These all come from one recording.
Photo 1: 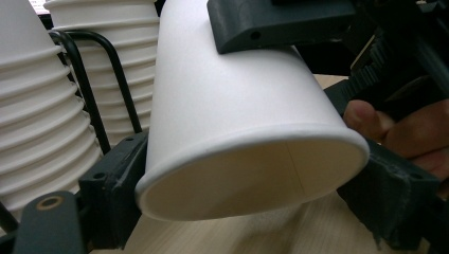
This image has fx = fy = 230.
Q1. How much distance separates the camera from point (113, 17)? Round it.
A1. 0.16 m

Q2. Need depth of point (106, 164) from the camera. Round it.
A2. 0.07 m

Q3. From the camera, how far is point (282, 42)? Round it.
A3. 0.07 m

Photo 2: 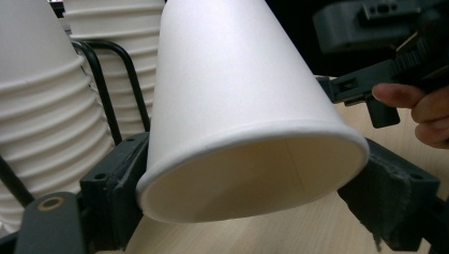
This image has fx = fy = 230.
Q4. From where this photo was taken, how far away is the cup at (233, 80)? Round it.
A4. 0.06 m

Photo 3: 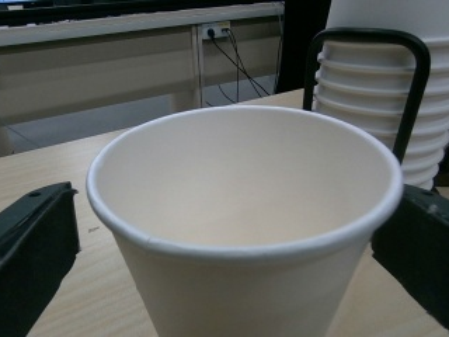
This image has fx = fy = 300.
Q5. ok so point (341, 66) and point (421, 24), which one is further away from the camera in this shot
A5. Point (341, 66)

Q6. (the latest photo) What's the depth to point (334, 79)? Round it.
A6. 0.19 m

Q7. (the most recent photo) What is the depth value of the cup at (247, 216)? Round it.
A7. 0.14 m

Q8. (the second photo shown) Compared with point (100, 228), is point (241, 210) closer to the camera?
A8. No

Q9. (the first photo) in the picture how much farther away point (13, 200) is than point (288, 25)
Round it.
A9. 0.05 m

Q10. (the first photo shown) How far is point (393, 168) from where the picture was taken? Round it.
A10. 0.07 m

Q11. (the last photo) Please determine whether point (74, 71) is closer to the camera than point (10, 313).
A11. No

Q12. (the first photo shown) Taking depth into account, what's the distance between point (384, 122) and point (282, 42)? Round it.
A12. 0.09 m

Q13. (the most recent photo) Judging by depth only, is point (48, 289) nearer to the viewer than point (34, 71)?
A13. Yes

